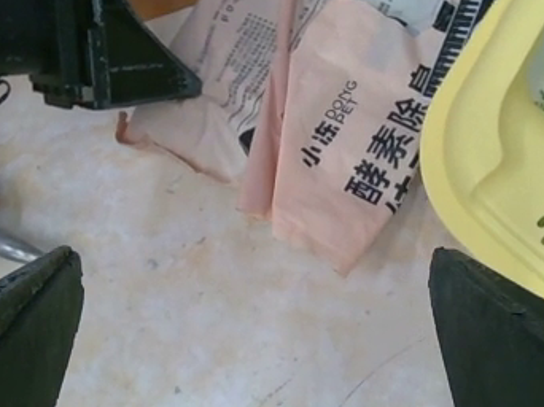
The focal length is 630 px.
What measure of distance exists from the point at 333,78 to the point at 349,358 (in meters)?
0.176

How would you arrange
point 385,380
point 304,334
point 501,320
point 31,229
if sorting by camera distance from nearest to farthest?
point 501,320, point 385,380, point 304,334, point 31,229

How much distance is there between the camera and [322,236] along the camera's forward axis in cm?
37.0

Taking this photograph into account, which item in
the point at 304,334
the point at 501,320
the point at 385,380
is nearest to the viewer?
the point at 501,320

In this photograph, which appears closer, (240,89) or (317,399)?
(317,399)

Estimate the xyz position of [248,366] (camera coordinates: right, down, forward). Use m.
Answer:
(-0.015, 0.103, 0.402)

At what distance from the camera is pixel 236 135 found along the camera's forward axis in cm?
40.3

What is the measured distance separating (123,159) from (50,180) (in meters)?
0.074

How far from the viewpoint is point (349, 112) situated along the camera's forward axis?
0.392 meters

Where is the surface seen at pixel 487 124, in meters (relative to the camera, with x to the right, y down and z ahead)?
(0.097, -0.035, 0.278)

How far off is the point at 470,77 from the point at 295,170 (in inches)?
4.85

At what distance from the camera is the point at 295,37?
1.375ft

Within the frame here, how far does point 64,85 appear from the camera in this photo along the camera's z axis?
0.360 meters

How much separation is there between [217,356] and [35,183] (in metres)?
0.230

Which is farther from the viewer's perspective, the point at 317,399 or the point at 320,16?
the point at 320,16

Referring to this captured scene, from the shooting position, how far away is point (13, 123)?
0.557 meters

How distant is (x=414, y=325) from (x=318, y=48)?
18.6cm

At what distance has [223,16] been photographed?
43.2 centimetres

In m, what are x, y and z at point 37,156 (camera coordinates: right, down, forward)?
(-0.201, -0.040, 0.533)

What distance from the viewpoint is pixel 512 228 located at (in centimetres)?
27.1

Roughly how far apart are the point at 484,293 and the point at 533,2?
0.210 metres

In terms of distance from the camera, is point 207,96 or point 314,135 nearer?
point 314,135

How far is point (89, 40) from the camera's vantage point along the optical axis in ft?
1.178
